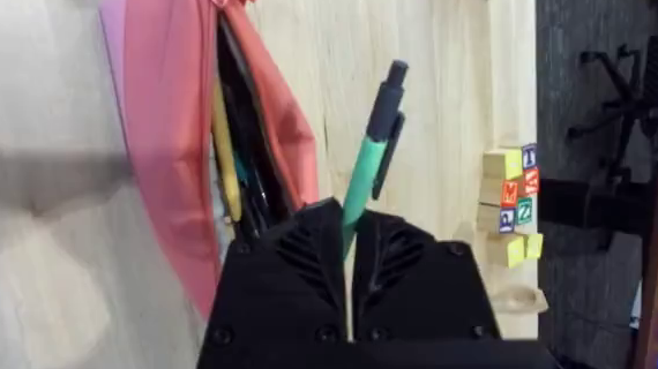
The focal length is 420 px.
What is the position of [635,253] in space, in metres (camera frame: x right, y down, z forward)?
(2.050, 0.460, 2.731)

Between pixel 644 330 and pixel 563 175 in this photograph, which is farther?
pixel 563 175

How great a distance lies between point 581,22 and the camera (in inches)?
83.14

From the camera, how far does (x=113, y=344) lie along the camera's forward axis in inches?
11.54

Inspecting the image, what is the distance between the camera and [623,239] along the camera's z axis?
2620mm

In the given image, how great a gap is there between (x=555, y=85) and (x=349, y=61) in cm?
208.5

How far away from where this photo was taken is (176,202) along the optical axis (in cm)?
25.1

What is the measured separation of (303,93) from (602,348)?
3102 millimetres

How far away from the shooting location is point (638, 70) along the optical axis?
2.446m

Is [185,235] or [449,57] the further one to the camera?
[449,57]

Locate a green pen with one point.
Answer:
[366,158]

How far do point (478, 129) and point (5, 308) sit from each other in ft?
1.443

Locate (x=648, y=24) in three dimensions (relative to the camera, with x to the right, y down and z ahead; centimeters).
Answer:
(195.9, -98.4, 250.8)

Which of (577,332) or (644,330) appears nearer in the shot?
(644,330)

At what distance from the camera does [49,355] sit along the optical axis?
274mm

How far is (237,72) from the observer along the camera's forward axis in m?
0.256

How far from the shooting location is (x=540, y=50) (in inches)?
77.78

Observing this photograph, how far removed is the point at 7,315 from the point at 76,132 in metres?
0.117
